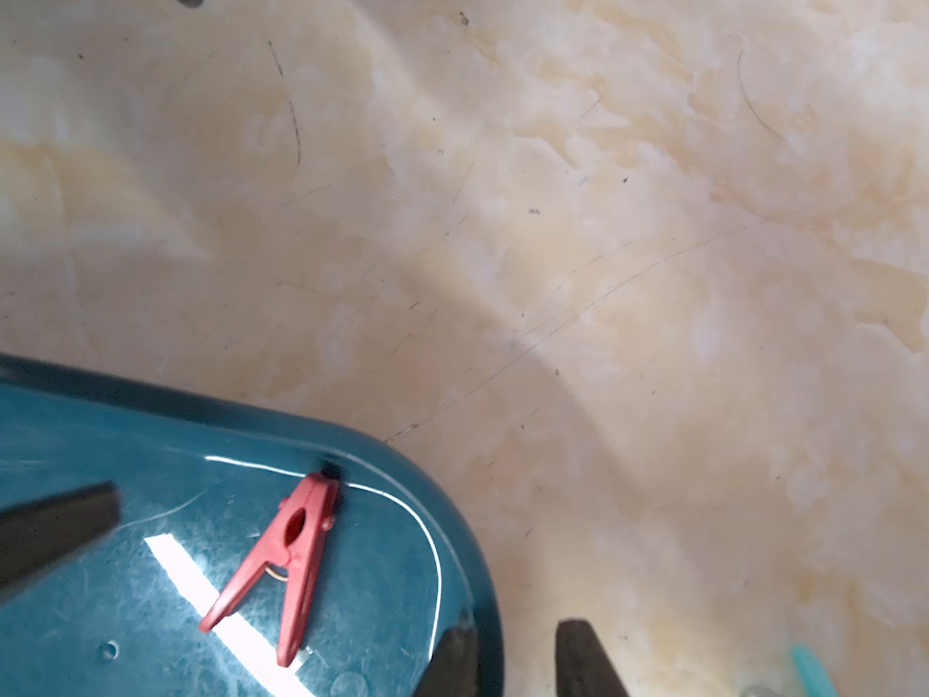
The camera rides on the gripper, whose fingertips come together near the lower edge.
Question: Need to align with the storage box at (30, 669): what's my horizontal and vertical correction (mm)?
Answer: left by 155 mm / down by 46 mm

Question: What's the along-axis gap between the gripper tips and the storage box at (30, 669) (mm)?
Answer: 30 mm

